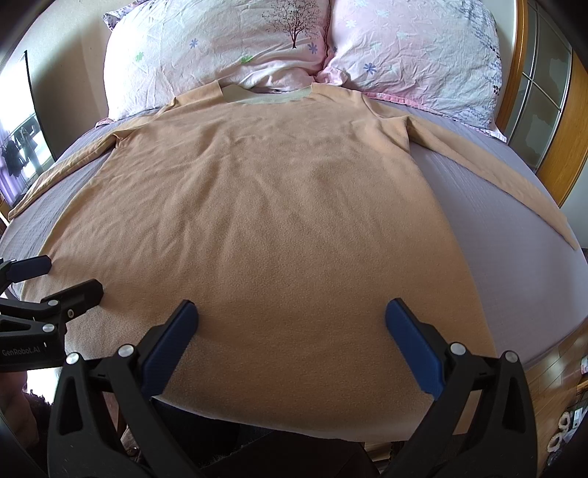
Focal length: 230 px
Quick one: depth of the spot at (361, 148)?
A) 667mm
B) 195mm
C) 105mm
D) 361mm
B)

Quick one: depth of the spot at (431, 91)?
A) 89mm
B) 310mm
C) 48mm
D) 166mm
B)

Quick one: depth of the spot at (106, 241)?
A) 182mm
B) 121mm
B)

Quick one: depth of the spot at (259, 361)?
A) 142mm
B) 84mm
B)

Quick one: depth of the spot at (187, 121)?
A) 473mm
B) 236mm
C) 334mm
B)

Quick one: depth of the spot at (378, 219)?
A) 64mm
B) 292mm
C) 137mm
C)

